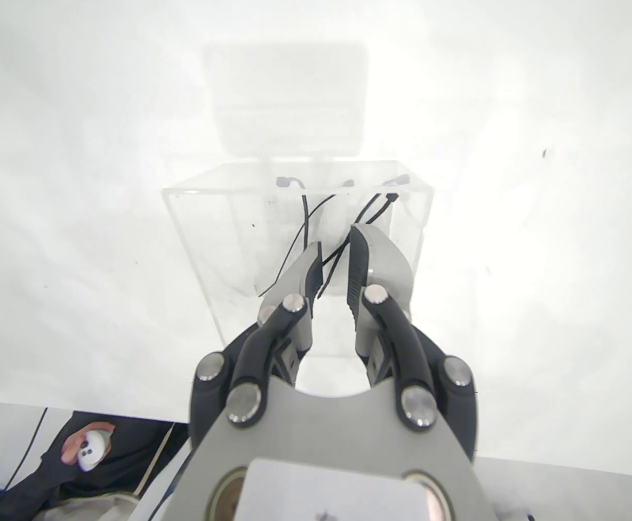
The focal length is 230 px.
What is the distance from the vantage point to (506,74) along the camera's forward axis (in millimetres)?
80

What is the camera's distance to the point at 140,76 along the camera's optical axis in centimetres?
9.5

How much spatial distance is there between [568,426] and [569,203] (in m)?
0.264

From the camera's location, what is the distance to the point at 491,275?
13.5 centimetres

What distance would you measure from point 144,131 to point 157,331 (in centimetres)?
14.8

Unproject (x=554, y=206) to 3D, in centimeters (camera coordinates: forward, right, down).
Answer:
(10.7, 12.4, -2.8)

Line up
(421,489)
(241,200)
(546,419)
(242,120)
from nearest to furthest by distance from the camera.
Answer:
(421,489) < (242,120) < (241,200) < (546,419)

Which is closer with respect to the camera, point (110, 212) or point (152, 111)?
point (152, 111)

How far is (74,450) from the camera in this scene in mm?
547

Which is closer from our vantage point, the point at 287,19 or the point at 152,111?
the point at 287,19

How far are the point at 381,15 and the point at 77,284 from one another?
232 mm

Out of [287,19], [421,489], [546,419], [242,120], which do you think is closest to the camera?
[421,489]

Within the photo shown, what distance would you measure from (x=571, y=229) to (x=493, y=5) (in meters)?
0.115

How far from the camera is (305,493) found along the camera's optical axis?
46 mm

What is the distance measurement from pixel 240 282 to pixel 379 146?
4.63 inches

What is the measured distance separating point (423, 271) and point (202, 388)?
0.123 metres

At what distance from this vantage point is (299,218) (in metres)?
0.125

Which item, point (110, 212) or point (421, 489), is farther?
point (110, 212)

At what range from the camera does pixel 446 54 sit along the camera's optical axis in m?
0.078

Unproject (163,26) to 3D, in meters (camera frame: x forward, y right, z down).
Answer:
(0.085, -0.058, -0.090)

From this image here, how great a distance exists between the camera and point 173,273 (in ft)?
0.516

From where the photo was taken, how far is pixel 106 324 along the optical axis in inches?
7.56

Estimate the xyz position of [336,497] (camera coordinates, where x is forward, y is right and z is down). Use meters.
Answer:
(0.045, 0.004, 0.043)
